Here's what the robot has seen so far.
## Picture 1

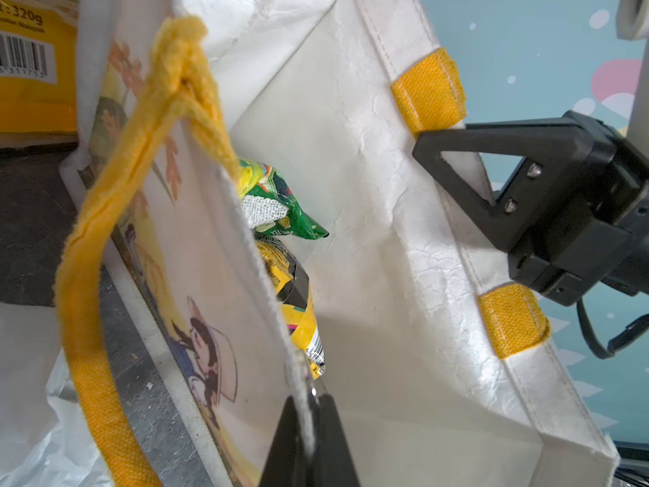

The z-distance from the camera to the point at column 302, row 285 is 0.23 m.
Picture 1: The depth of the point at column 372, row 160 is 0.20 m.
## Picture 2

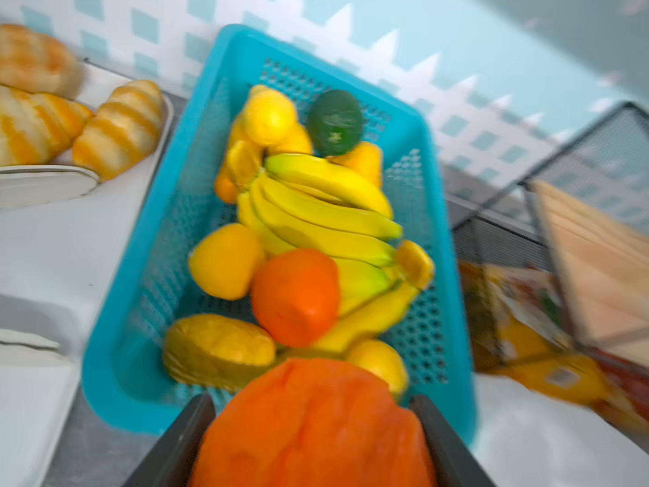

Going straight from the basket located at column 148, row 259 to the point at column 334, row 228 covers 0.18 m.
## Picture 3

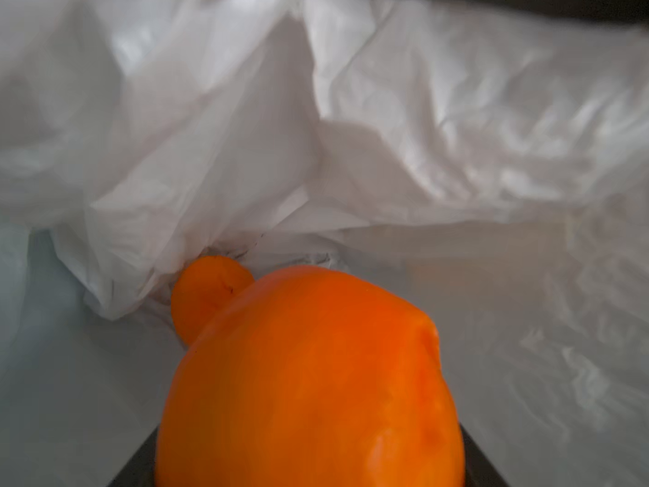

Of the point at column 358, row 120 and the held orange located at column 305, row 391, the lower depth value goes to the held orange located at column 305, row 391.
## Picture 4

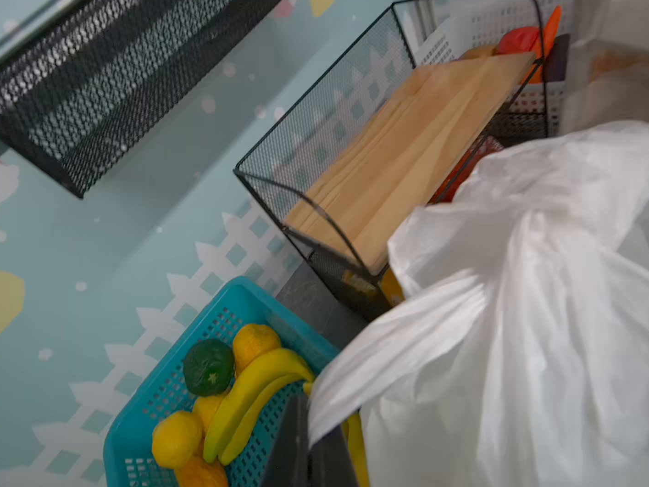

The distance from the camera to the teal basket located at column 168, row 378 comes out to 0.42 m.
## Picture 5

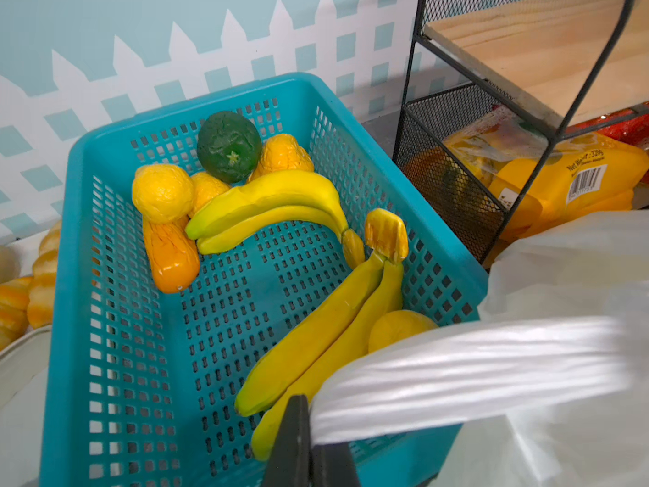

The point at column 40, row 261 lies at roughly 0.29 m from the camera.
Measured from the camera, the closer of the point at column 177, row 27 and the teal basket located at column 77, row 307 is the teal basket located at column 77, row 307.
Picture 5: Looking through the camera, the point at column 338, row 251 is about 0.34 m away.
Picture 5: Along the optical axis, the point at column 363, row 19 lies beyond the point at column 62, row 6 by 0.14 m.
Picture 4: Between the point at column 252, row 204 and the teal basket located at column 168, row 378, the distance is 0.27 m.
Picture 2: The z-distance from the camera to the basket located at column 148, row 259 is 0.19 m.
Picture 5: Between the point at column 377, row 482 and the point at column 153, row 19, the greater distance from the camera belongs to the point at column 153, row 19.
